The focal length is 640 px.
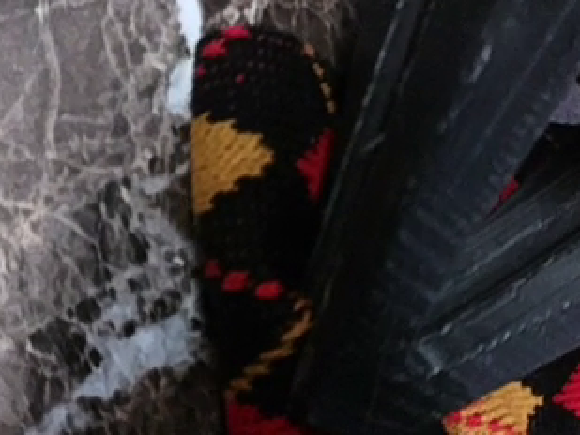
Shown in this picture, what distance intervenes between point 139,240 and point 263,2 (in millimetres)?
47

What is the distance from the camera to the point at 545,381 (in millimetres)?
112

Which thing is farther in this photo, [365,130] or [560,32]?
[365,130]

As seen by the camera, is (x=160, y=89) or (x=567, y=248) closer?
(x=567, y=248)

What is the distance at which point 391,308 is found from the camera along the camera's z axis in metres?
0.066

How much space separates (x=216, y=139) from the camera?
0.298ft

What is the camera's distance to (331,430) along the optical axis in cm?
7.5

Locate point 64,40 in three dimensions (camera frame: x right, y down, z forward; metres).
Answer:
(-0.034, -0.027, 0.090)

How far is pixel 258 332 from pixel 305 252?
0.039ft

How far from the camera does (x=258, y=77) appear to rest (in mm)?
93

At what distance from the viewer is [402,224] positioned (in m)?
0.061

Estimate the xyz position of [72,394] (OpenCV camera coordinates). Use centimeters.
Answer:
(-3.1, 2.4, 8.4)

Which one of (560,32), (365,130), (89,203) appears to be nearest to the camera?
(560,32)

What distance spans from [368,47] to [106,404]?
0.060 meters

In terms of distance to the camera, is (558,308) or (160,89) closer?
(558,308)

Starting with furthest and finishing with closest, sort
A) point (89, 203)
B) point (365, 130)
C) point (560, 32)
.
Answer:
1. point (89, 203)
2. point (365, 130)
3. point (560, 32)

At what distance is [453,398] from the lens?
0.245ft

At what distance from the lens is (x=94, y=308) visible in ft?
0.288

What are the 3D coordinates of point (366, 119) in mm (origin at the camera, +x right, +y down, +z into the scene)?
(8, -11, 69)

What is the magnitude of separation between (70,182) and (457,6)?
2.33 inches

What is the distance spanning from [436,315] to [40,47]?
0.220ft

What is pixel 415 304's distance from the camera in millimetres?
66
